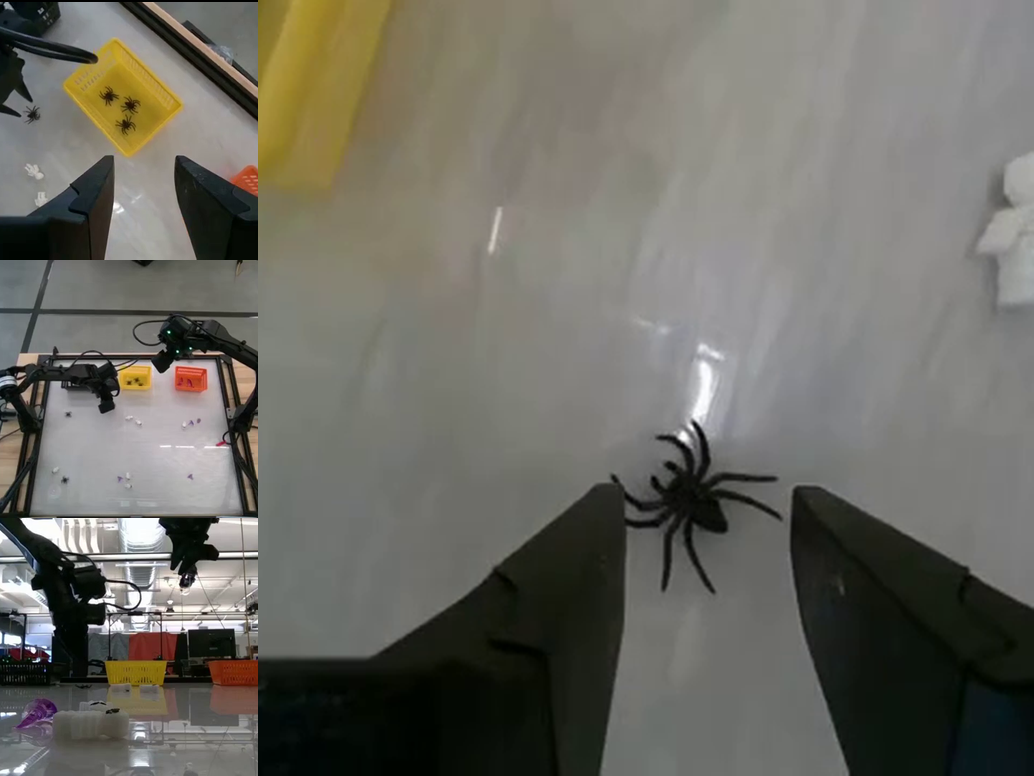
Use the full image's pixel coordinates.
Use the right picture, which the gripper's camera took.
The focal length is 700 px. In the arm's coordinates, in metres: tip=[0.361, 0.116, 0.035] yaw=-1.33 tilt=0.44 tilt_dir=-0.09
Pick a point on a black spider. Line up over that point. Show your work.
Black spider: pixel (692, 496)
Going straight down, the gripper lands at: (671, 497)
Error right in the image ≈ 0.005 m
Error up in the image ≈ 0.001 m
Image right, in the arm's axes = (cos(yaw), sin(yaw)) = (cos(-1.33), sin(-1.33)) = (0.238, -0.971)
Image up, in the arm's axes = (-sin(yaw), cos(yaw)) = (0.971, 0.238)
Move = error right * image right + error up * image up = 0.005 * (0.238, -0.971) + 0.001 * (0.971, 0.238) = (0.002, -0.005) m
Goal = tip + move = (0.361, 0.116) + (0.002, -0.005) = (0.363, 0.111) m
Length of the move = sqrt(0.002^2 + (-0.005)^2) = 0.005 m
Already lined up (within 0.02 m)? 0.005 < 0.02, so yes
